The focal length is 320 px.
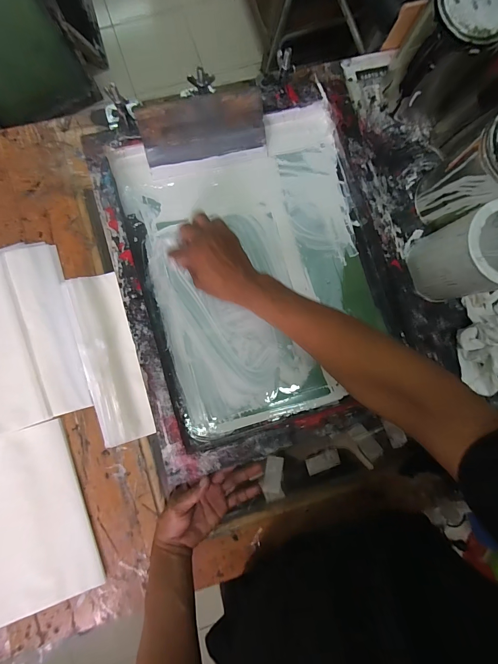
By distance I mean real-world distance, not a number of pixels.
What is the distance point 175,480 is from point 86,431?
0.166m

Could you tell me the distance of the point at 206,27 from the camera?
1.312 m

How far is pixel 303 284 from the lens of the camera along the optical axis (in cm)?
49.1

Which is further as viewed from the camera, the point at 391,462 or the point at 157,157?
the point at 391,462

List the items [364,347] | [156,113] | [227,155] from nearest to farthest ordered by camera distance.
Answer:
[364,347], [156,113], [227,155]

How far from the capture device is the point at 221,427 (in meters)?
0.457

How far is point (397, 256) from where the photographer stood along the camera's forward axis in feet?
1.546

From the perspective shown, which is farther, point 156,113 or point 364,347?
point 156,113

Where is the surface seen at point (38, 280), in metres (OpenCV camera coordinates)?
(-0.310, -0.076, 0.474)

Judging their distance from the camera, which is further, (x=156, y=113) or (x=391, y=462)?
(x=391, y=462)

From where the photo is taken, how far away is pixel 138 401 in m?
0.488

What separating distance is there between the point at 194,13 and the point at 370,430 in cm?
166.8

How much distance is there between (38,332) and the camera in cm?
46.8

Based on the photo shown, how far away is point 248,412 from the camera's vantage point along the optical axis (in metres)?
0.463

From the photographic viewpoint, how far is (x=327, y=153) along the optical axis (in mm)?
511

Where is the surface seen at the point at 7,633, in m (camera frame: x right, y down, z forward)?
(-0.346, 0.431, 0.461)

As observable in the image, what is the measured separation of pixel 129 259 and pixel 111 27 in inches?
55.07

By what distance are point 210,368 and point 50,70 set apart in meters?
1.227

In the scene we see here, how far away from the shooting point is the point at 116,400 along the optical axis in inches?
18.52

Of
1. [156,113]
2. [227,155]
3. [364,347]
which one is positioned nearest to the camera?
[364,347]

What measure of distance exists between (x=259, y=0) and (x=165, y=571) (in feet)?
5.184

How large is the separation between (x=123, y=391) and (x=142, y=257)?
0.659ft

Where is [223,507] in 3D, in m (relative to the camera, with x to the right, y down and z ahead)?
(-0.038, 0.259, 0.474)
